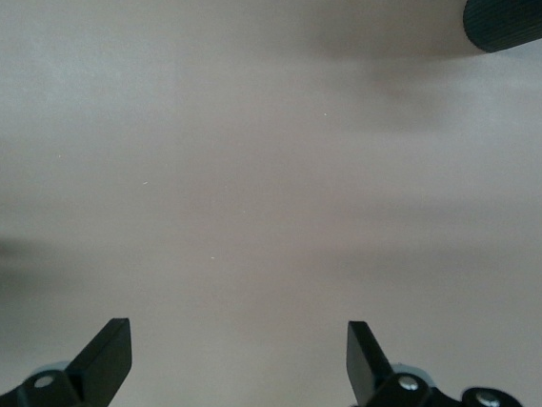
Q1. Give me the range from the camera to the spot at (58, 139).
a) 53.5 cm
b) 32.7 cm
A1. a

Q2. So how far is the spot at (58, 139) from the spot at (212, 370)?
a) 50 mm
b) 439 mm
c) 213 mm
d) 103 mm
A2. b

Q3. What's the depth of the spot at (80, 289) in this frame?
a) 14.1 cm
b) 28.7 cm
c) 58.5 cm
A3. c

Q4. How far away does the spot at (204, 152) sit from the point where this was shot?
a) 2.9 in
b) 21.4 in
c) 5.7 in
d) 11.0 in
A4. b

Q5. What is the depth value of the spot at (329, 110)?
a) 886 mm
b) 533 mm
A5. b

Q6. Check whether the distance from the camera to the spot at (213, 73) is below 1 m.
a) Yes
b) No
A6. a

